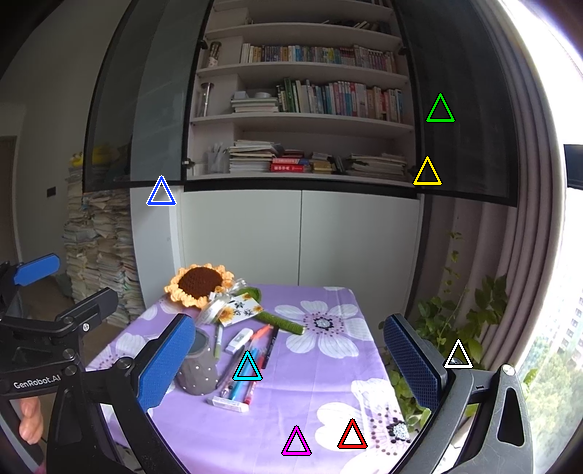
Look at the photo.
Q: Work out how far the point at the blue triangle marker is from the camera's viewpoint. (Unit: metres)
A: 0.805 meters
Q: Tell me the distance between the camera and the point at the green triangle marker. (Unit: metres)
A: 0.606 meters
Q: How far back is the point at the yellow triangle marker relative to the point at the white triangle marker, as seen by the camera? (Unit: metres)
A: 0.320 meters
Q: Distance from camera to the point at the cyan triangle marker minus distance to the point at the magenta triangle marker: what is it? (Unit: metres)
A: 0.141 meters
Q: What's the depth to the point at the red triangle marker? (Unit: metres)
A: 0.232 meters
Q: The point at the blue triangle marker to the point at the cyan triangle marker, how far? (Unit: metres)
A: 0.778 meters
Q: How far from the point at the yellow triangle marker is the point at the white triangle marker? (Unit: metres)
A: 0.723 meters
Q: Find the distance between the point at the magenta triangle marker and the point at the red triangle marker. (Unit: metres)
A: 0.080 meters
